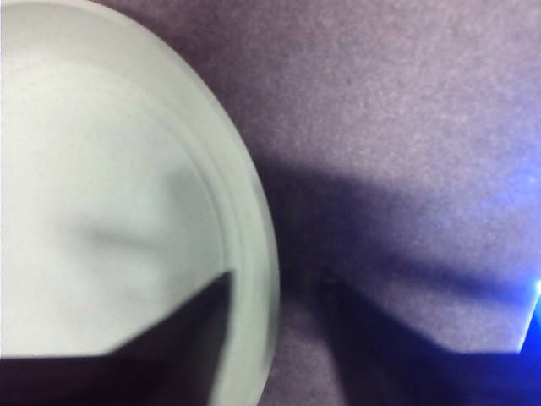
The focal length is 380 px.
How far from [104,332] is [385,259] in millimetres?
118

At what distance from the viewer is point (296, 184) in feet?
0.465

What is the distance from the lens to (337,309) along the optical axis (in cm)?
9.9

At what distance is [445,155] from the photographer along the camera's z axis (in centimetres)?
12.5

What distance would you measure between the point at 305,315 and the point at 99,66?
0.399 feet

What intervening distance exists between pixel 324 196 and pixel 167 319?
7.0cm

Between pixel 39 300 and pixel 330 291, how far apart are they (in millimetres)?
128

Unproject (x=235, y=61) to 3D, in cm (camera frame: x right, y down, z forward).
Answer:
(-1.5, -5.3, 14.4)

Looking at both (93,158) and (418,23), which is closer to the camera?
(418,23)

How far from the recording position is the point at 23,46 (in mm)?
144

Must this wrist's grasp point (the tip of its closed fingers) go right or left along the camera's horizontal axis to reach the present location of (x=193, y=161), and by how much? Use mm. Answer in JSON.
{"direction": "left", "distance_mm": 31}

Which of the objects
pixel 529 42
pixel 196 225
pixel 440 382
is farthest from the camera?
pixel 196 225

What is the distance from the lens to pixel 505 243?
0.122 metres

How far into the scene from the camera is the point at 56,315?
0.164 m

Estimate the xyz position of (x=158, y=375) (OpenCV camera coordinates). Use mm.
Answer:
(-20, 29, 65)

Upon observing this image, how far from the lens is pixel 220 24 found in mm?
144

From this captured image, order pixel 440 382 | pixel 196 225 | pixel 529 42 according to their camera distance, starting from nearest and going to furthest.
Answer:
pixel 440 382, pixel 529 42, pixel 196 225

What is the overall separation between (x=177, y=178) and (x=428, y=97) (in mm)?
93

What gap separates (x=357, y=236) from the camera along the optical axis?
0.137m

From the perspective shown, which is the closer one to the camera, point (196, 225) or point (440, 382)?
point (440, 382)

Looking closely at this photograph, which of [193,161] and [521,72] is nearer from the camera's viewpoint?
[521,72]

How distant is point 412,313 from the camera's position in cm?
13.4

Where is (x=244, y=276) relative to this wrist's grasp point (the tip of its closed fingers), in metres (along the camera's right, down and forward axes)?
(-0.011, -0.001, 0.003)

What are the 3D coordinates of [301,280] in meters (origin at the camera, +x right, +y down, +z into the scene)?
(0.009, 0.029, 0.146)

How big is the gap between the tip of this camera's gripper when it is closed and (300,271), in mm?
16

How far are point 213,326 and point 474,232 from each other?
3.43 inches

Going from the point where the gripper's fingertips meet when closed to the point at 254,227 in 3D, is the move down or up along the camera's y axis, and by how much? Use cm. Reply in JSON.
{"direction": "up", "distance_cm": 1.8}
